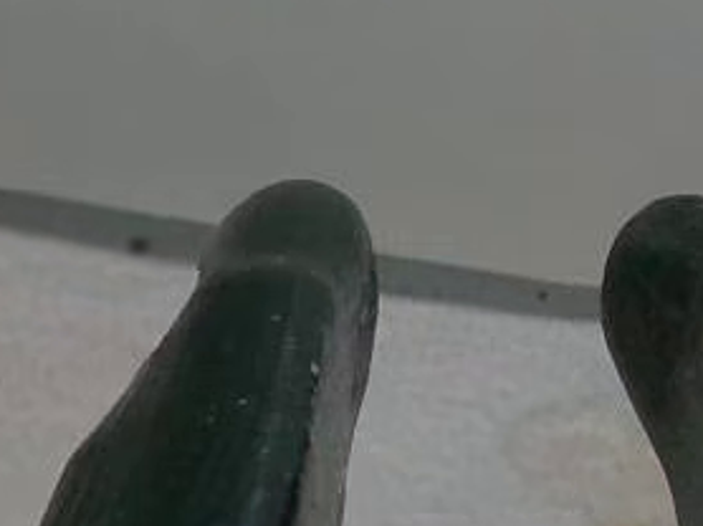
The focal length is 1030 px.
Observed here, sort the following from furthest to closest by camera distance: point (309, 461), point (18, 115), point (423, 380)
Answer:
point (423, 380) > point (18, 115) > point (309, 461)

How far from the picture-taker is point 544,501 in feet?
0.790

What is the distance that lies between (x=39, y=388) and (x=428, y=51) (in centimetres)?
10.1

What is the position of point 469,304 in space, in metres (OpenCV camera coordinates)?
(0.024, 0.008, 0.211)

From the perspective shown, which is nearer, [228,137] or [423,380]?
[228,137]

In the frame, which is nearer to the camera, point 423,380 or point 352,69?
point 352,69

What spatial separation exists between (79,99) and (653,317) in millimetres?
120

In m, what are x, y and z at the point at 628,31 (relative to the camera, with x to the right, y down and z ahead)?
(0.050, -0.042, 0.182)

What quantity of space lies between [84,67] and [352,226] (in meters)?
0.099

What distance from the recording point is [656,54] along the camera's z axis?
7.29 inches

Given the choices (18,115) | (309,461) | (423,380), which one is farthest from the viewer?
(423,380)

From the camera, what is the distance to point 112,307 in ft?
0.666

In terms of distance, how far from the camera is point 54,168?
18.7cm

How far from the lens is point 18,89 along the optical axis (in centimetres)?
17.8

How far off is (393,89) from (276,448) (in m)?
0.128

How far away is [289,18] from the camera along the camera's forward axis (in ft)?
0.575

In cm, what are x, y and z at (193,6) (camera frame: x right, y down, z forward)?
(-2.7, -4.3, 17.2)

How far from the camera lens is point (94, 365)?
8.24 inches

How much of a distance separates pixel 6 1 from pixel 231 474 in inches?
5.15

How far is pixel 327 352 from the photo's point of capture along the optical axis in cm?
7.3

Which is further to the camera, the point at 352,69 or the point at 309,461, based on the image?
the point at 352,69

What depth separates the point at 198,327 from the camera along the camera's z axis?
7.3 centimetres
